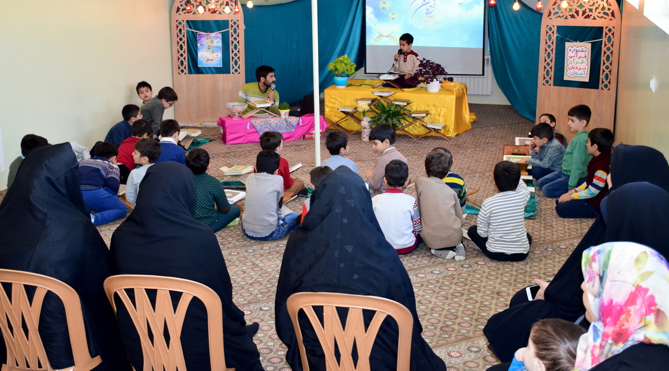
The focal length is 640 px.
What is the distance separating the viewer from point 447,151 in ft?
15.5

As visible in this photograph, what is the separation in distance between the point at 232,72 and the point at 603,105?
483 centimetres

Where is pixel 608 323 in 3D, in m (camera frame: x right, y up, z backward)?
(0.81, -0.41, -1.90)

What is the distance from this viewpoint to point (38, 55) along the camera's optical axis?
636 centimetres

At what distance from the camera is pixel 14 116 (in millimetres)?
6062

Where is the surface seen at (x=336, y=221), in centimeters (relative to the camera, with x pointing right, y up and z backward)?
(1, -13, -235)

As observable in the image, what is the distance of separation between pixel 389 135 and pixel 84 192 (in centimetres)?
250

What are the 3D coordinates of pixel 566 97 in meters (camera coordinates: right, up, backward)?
(2.75, 1.05, -7.59)

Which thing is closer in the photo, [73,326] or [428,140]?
[73,326]

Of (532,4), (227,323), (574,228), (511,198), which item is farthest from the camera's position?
(532,4)

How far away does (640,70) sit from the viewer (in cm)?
558

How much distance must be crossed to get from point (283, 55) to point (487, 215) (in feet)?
21.6

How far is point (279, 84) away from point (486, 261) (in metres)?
6.59

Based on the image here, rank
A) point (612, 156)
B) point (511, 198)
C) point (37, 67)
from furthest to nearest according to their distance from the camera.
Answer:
point (37, 67)
point (511, 198)
point (612, 156)

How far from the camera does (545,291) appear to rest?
291 centimetres

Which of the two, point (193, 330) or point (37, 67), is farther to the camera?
point (37, 67)

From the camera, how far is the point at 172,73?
9.08 meters

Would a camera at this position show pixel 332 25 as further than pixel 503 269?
Yes

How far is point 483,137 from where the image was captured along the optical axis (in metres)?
8.04

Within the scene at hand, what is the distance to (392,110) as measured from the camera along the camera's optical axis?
781 centimetres

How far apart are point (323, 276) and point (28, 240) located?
1.20 metres

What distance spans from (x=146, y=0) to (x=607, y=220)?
7.28 meters

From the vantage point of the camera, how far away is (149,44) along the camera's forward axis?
8414mm
